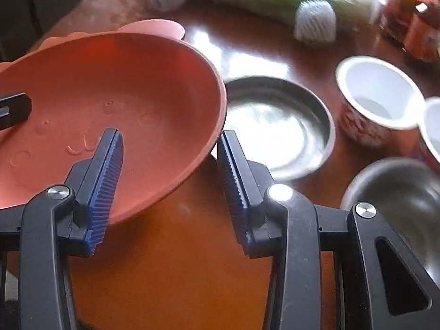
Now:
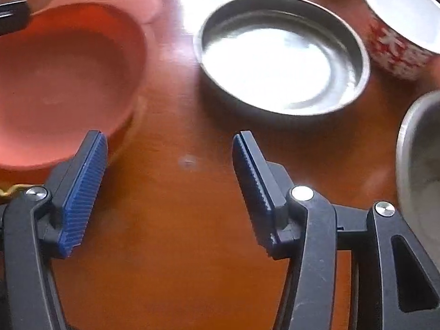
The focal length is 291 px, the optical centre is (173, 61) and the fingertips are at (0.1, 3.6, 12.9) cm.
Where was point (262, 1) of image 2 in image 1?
[251, 81]
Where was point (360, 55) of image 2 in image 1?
[329, 129]
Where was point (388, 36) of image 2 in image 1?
[354, 113]
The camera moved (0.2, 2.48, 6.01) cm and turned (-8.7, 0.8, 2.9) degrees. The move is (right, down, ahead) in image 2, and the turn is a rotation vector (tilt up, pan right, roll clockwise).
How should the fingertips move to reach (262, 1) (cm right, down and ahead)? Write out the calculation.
In image 1: (251, 81)
Lens distortion: too large to triangulate
Estimated depth ≈ 25.7 cm
Right of the camera ≈ 8.3 cm
Down from the camera ≈ -5.5 cm
From the fingertips = (right, down, depth) - fingertips = (8.3, -5.5, 25.7) - (0.1, 3.6, 12.9) = (8.2, -9.1, 12.8) cm
Between the fingers? no
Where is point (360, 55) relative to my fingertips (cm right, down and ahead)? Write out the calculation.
In image 1: (329, 129)
Lens distortion: too large to triangulate
Estimated depth ≈ 19.5 cm
Right of the camera ≈ 14.9 cm
Down from the camera ≈ -0.5 cm
From the fingertips = (right, down, depth) - fingertips = (14.9, -0.5, 19.5) - (0.1, 3.6, 12.9) = (14.8, -4.1, 6.6) cm
Between the fingers? no
